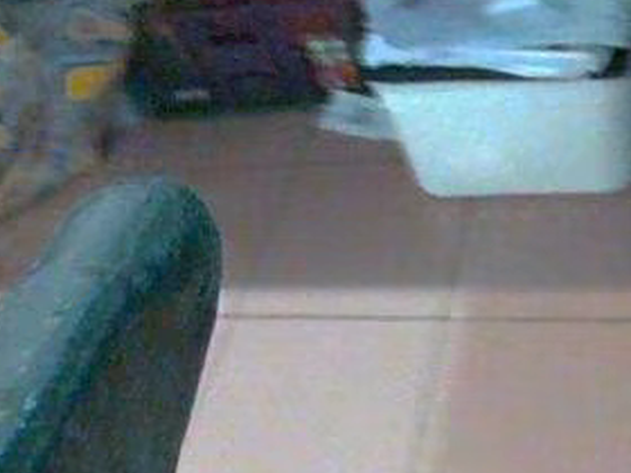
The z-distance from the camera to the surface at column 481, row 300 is 103.0 cm.
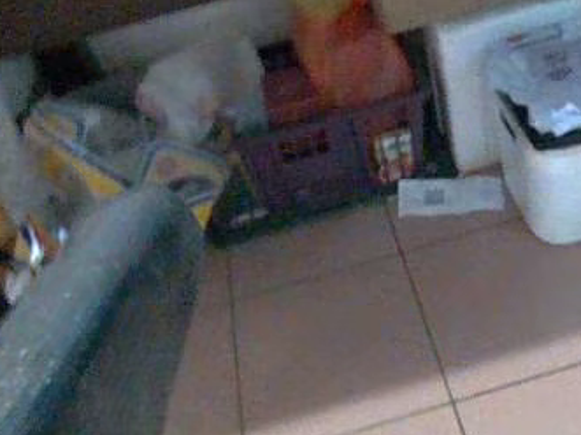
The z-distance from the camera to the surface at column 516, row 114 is 90.6 cm.
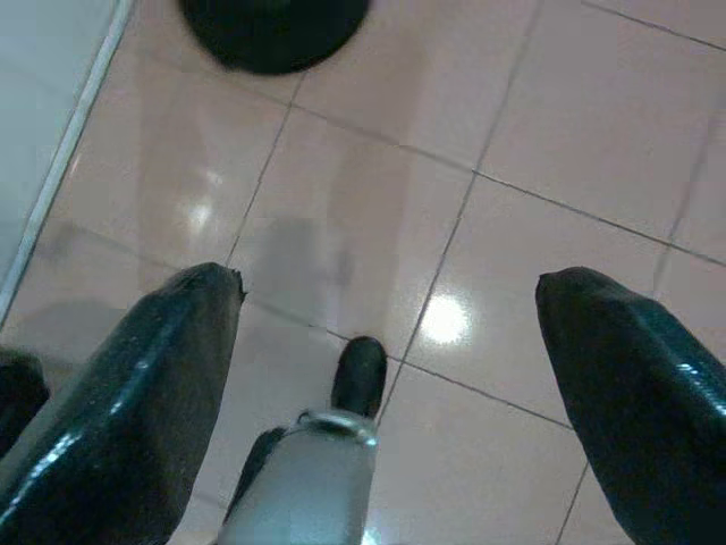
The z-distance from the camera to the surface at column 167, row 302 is 7.2 cm.
